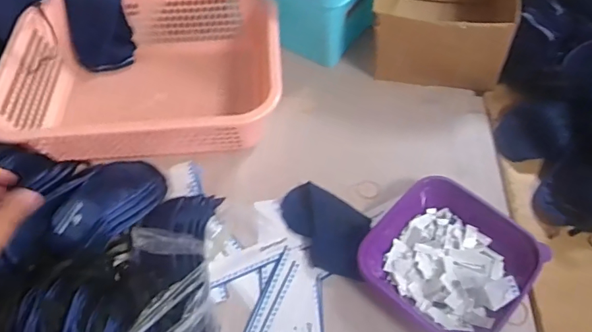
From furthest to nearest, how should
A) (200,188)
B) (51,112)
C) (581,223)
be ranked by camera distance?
1. (51,112)
2. (200,188)
3. (581,223)

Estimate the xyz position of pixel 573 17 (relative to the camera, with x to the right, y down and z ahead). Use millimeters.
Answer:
(419, -224, 706)

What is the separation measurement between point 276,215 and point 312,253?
0.079 m

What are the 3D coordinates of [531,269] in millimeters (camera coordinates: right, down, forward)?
(290, 127, 571)

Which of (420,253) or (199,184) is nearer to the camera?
(420,253)

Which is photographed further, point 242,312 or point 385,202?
point 385,202

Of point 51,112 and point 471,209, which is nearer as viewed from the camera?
point 471,209

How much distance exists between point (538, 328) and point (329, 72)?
0.504 metres

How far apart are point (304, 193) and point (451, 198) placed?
19.7cm

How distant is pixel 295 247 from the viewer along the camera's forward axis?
0.624m

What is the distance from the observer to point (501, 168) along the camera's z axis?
72.0 cm

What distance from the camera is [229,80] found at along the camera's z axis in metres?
0.790

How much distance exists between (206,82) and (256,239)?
0.298 m

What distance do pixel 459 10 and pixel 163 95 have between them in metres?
0.554

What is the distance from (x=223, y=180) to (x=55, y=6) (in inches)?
16.02

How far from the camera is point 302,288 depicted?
59.4 centimetres

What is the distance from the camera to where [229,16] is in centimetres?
81.5

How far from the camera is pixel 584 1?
0.707 meters

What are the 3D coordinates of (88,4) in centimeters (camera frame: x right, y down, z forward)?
(-32.8, -25.6, 77.6)

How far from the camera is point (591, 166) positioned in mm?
619

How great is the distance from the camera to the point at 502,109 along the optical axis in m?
0.765

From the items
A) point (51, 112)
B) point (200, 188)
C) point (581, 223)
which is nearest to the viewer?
point (581, 223)

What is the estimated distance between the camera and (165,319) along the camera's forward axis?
52.0cm
